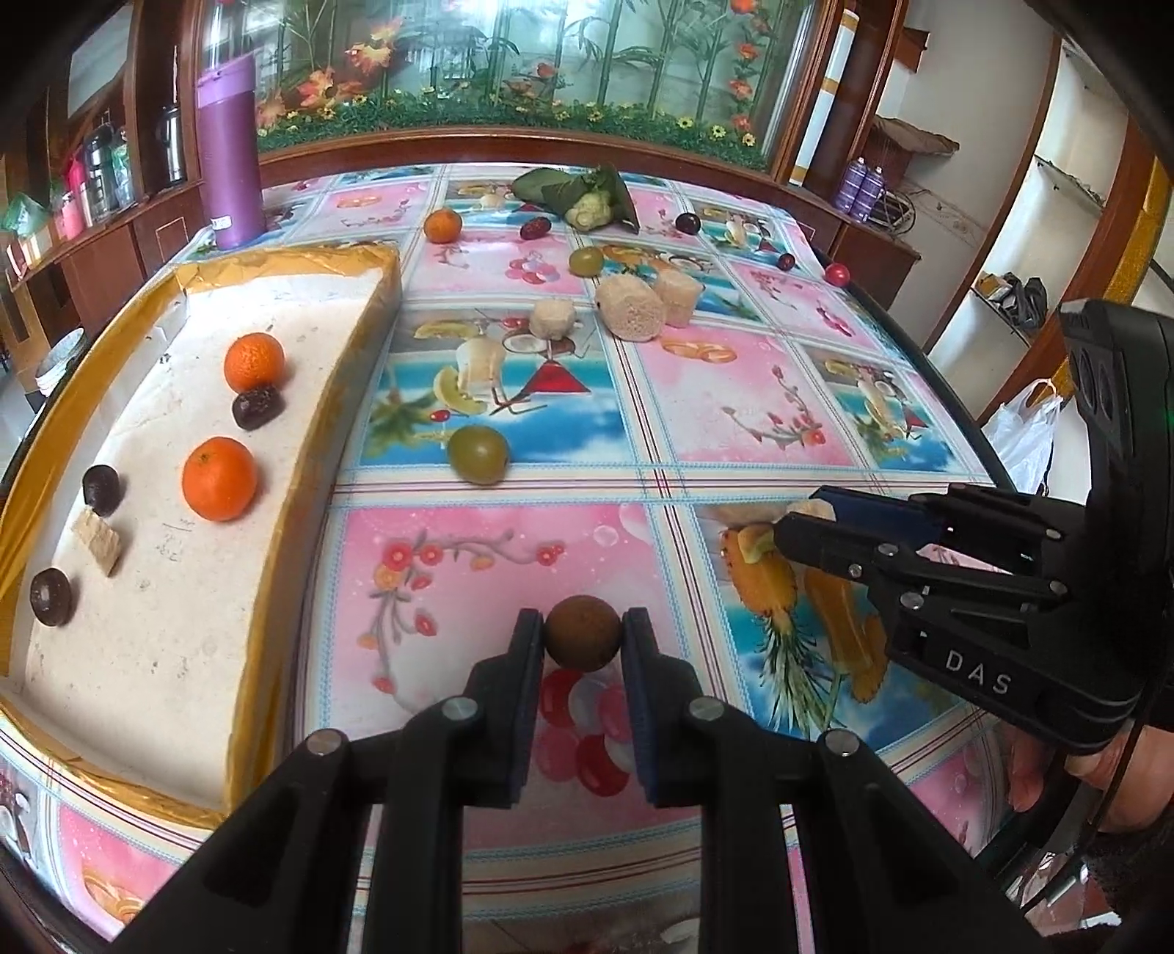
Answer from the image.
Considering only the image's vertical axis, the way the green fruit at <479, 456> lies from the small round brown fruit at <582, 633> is up.
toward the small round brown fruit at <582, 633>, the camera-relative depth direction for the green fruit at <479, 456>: closer
